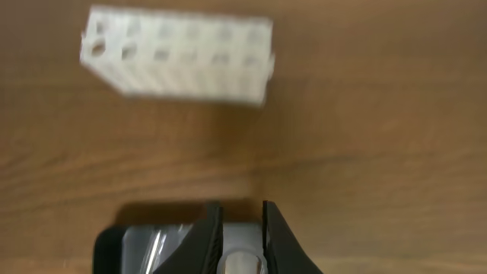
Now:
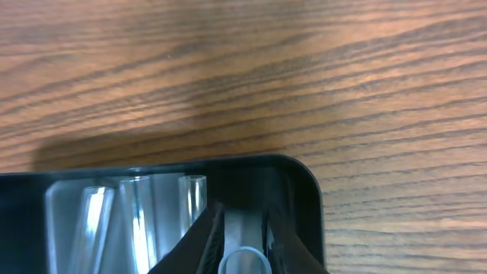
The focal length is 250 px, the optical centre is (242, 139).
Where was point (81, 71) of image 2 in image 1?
[150, 164]
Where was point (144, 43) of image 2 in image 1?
[189, 151]
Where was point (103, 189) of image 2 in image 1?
[159, 235]
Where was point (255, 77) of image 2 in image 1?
[250, 175]
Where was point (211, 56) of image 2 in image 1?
[227, 161]
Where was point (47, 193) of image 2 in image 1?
[125, 237]
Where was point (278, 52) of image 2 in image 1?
[263, 161]
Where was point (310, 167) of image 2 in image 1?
hidden
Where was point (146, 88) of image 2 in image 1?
[189, 177]
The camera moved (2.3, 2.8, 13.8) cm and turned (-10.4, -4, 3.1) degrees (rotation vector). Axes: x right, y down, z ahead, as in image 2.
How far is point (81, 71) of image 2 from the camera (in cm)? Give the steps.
Same point in image 1: (150, 164)
Lens distortion: small
Without the rotation = (150, 164) rotated by (10.4, 4, -3.1) degrees = (170, 123)
Disparity in x = 170 - 81 = 89 px
Pixels from centre = 170 - 242 = -72 px
Depth = (focal length * move right - pixels from centre * move ahead) / disparity = (250 * 2.3 - (-72) * 13.8) / 89 = (575 - (-993.6)) / 89 = 1568.6 / 89 = 17.6 cm
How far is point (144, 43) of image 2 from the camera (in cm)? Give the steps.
Same point in image 1: (189, 151)
Lens distortion: small
Without the rotation = (189, 151) rotated by (10.4, 4, -3.1) degrees = (206, 108)
Disparity in y = 108 - 43 = 65 px
Pixels from centre = 108 - 139 = -31 px
Depth = (focal length * move down - pixels from centre * move ahead) / disparity = (250 * 2.8 - (-31) * 13.8) / 65 = (700 - (-427.8)) / 65 = 1127.8 / 65 = 17.4 cm
